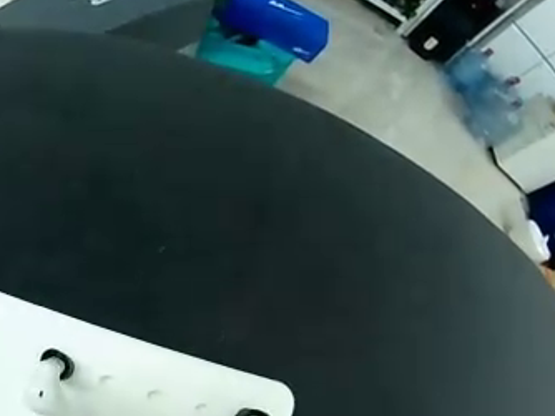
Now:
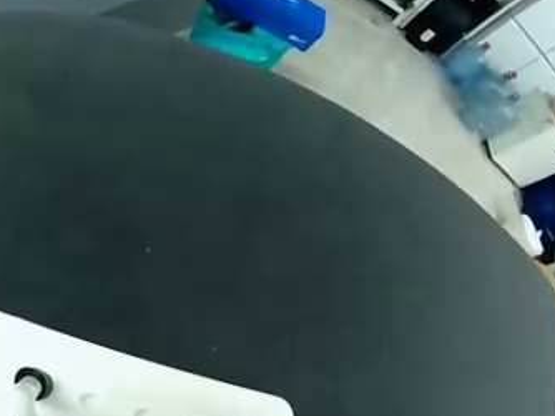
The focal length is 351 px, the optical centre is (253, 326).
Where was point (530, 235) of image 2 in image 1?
[537, 241]
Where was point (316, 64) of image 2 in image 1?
[321, 75]
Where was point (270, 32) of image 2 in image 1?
[275, 45]
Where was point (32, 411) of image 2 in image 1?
[55, 388]
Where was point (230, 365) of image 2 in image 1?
[236, 353]
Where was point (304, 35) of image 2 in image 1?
[309, 47]
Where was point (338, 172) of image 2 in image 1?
[336, 178]
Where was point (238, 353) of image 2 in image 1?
[244, 342]
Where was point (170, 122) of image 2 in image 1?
[180, 134]
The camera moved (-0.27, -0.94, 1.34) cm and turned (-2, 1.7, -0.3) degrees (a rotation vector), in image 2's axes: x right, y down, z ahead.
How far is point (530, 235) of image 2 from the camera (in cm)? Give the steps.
In image 1: (537, 241)
Lens distortion: too large to triangulate
Depth by eye: about 152.9 cm
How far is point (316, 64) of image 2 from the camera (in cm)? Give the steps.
In image 1: (321, 75)
Lens distortion: too large to triangulate
Depth by eye: about 130.2 cm
